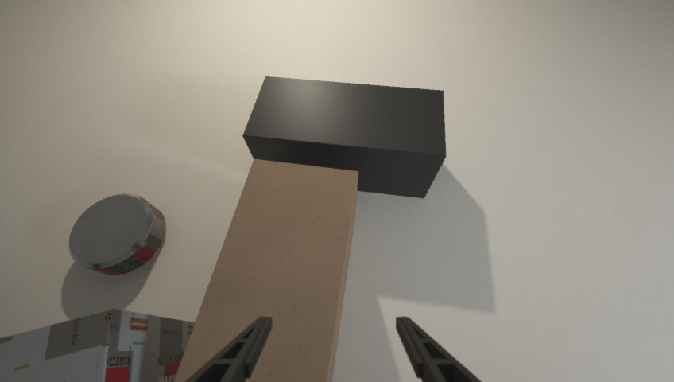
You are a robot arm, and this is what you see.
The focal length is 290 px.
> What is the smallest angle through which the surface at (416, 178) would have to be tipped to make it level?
90°
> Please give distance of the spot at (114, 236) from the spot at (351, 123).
0.270m
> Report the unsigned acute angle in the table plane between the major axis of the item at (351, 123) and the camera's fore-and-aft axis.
79°
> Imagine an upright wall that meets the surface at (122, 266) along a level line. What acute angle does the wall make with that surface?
1°
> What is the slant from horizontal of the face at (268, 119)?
0°
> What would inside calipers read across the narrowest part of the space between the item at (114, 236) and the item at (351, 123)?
0.122m
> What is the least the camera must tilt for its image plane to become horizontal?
29°
